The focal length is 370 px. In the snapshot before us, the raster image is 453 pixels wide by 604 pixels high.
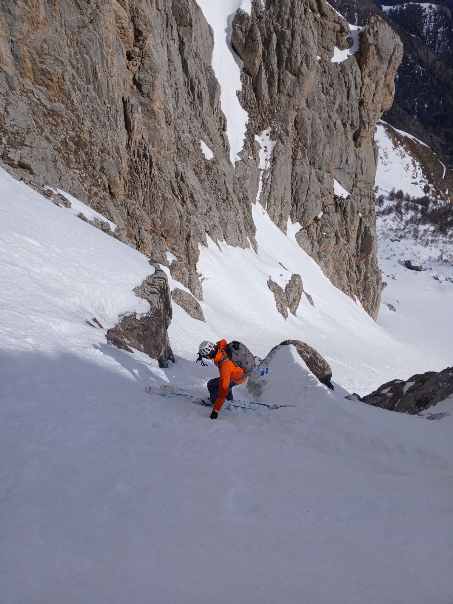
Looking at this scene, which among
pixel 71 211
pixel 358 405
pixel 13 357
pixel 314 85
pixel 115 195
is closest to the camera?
pixel 13 357

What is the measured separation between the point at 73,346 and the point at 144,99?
21.0m

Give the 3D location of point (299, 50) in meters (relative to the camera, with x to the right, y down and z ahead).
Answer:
(8.87, -30.68, 44.91)

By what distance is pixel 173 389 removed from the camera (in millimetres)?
7074

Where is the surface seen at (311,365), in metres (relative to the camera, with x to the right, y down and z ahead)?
(2.53, 1.89, 10.94)

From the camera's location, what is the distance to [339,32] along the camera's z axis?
50.5m

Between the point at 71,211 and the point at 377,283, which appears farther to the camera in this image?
the point at 377,283

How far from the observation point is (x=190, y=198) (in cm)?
2742

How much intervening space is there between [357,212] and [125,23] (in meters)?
40.8

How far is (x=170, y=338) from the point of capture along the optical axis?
14359 mm

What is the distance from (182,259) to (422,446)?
64.5 feet

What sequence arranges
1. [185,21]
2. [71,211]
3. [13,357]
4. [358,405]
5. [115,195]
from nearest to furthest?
[13,357] < [358,405] < [71,211] < [115,195] < [185,21]

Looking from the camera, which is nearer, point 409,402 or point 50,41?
point 409,402

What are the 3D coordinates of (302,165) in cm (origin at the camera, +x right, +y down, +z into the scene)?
(1015, -1826, 4906)

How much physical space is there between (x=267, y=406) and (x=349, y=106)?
186 ft

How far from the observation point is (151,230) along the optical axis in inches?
886

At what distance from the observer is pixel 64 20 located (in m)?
17.5

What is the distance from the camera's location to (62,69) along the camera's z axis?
56.6 ft

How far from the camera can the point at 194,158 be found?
30.4m

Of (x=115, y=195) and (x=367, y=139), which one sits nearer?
(x=115, y=195)

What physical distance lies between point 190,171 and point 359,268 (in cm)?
3502

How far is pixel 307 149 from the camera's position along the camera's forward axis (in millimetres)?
50188

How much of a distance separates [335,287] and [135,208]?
35087mm
